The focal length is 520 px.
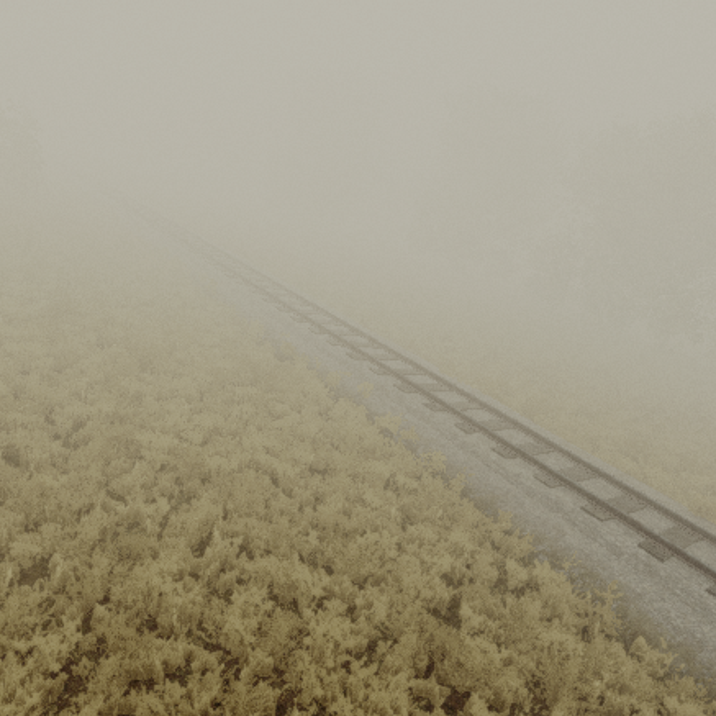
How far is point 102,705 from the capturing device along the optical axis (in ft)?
16.2

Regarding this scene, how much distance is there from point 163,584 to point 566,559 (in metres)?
6.78

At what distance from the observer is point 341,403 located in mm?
13312

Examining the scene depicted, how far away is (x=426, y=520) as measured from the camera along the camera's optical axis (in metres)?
9.72

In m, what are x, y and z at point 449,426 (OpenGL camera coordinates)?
(2.31, -1.76, -13.22)

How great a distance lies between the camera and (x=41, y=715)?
189 inches

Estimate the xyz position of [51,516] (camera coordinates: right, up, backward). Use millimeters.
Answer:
(-4322, -2246, -7226)

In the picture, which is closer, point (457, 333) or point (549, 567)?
point (549, 567)

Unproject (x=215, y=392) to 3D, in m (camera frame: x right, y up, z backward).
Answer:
(-3.40, -0.83, -12.39)

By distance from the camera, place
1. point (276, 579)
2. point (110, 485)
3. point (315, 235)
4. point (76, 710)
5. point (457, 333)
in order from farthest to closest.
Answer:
point (315, 235), point (457, 333), point (110, 485), point (276, 579), point (76, 710)

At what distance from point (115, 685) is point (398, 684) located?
324 centimetres

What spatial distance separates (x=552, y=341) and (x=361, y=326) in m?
14.2

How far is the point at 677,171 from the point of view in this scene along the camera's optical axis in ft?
113

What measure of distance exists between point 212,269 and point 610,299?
30.5 meters

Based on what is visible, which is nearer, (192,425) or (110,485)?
(110,485)

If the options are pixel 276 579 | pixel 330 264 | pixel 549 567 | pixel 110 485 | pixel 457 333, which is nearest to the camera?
pixel 276 579

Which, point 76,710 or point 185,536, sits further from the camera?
point 185,536

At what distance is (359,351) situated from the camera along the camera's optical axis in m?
17.1
